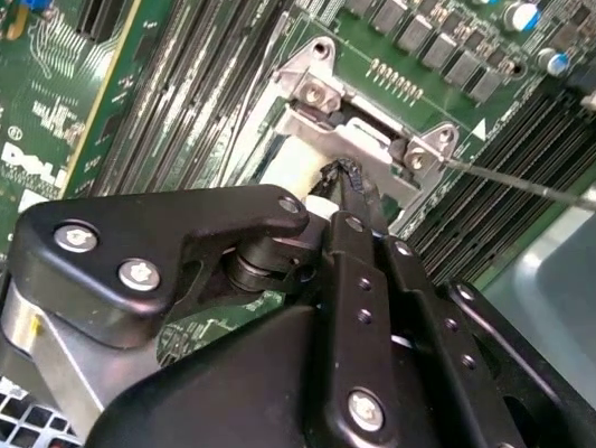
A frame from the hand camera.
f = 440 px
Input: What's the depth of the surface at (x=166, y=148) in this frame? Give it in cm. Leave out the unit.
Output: 17
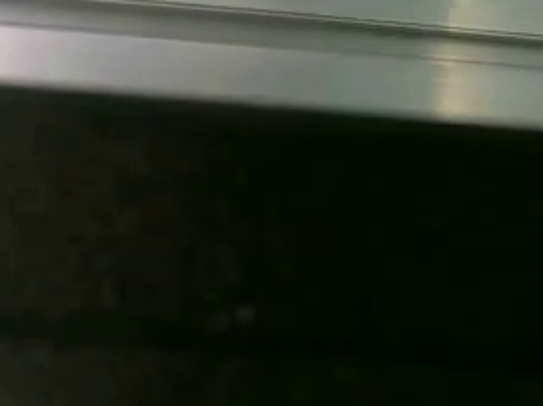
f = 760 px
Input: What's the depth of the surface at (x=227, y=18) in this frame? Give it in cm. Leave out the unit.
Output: 20
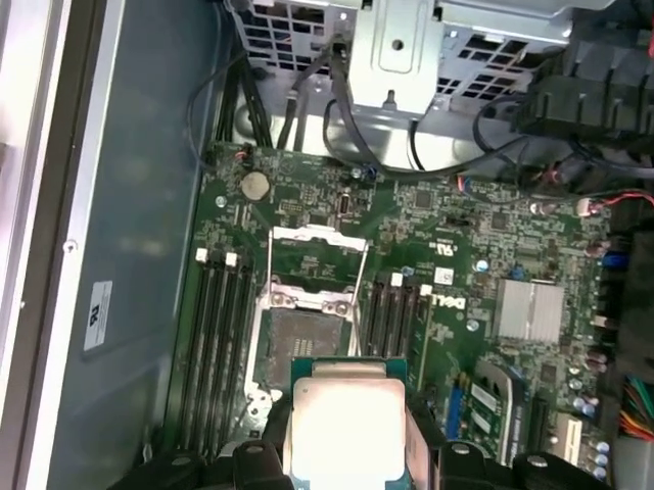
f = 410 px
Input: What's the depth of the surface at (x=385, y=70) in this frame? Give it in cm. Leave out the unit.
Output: 22
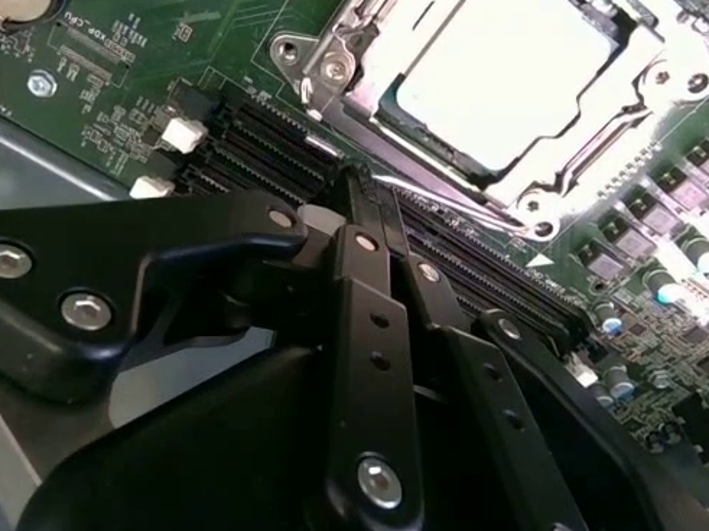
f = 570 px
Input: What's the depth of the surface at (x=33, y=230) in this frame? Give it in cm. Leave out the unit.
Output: 8
